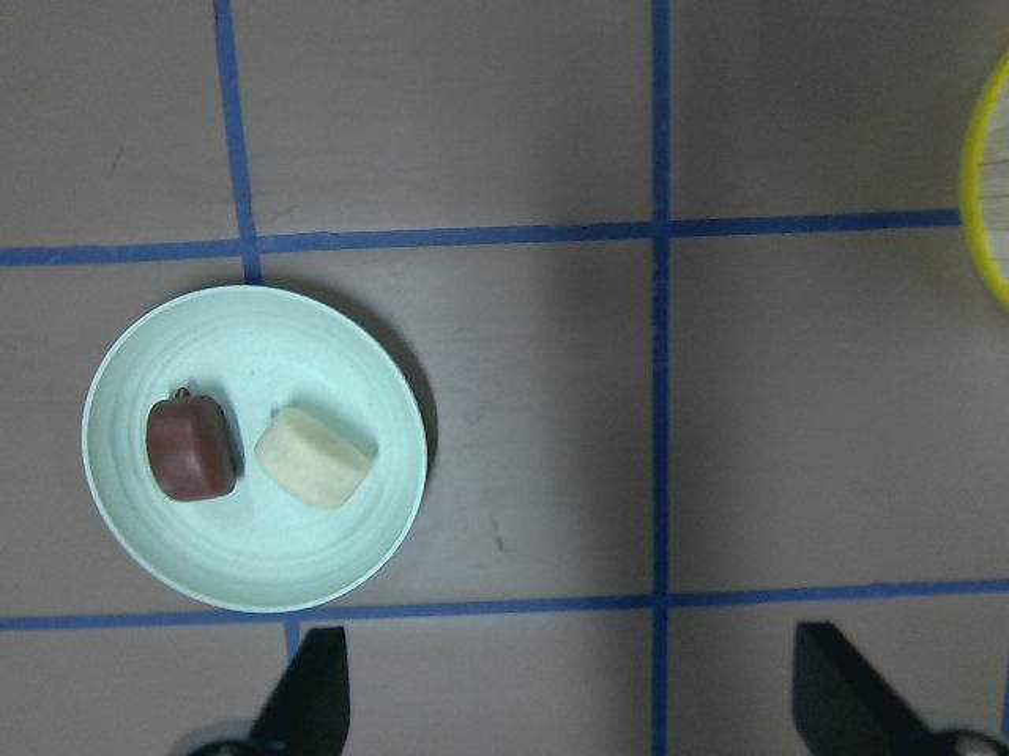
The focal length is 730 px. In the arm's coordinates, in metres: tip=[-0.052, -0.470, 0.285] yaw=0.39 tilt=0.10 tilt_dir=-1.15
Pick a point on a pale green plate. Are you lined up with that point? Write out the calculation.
Pale green plate: pixel (257, 347)
Spot straight below the gripper: (527, 379)
Error right in the image ≈ -0.162 m
Error up in the image ≈ 0.022 m
Image right, in the arm's axes = (cos(yaw), sin(yaw)) = (cos(0.39), sin(0.39)) = (0.925, 0.380)
Image up, in the arm's axes = (-sin(yaw), cos(yaw)) = (-0.380, 0.925)
Move = error right · image right + error up · image up = -0.162 · (0.925, 0.380) + 0.022 · (-0.380, 0.925) = (-0.158, -0.041) m
New position = tip + move = (-0.052, -0.470) + (-0.158, -0.041) = (-0.210, -0.511) m
Distance to move = √((-0.158)² + (-0.041)²) = 0.163 m
Lined up (within 0.02 m)? 0.163 ≥ 0.02, so no
